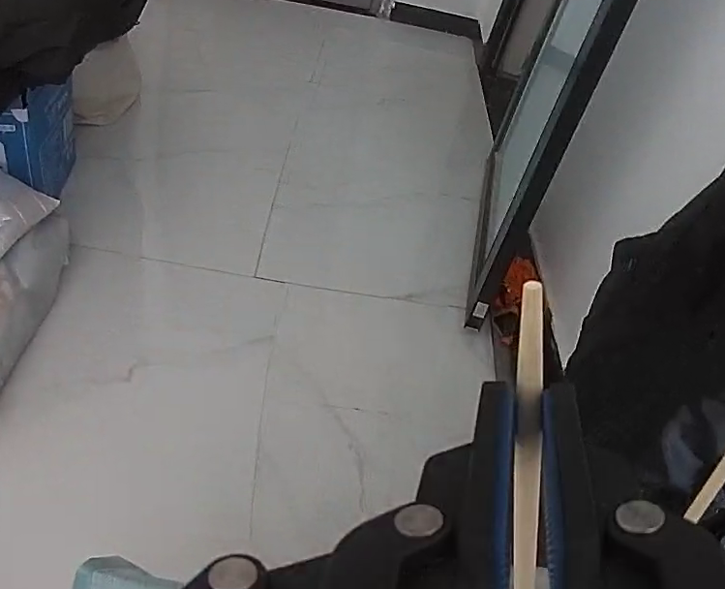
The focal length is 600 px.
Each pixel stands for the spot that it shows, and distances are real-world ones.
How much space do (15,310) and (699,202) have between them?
93.7 centimetres

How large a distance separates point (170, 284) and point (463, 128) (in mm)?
974

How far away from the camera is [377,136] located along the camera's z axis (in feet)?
4.96

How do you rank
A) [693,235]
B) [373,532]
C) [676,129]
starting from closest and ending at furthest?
[373,532] < [693,235] < [676,129]

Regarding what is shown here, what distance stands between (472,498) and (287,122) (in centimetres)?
148.0

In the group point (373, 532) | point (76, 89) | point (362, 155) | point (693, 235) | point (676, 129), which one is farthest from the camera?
point (362, 155)

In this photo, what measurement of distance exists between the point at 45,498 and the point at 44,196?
509 millimetres

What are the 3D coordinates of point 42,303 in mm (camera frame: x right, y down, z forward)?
(-551, 23, 907)

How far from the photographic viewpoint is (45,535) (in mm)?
696

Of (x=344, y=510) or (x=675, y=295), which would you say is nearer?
(x=675, y=295)

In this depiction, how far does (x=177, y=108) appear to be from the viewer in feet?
4.71

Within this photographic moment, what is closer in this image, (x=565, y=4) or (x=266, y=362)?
(x=266, y=362)

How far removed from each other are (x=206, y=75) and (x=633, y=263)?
54.19 inches

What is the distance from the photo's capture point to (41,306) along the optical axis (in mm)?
904

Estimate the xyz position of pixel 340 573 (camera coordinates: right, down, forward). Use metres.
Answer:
(-0.005, 0.037, 0.073)

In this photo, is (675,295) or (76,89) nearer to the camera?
(675,295)

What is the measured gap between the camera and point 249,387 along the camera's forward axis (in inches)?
36.88

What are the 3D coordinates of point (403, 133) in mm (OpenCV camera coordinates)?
(99, -426, 1550)

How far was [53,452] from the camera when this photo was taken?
0.78 meters

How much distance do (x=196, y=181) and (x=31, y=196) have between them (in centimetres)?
40.6

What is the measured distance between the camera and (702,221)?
45.9cm

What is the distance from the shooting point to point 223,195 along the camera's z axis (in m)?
1.24

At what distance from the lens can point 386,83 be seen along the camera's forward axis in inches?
68.57
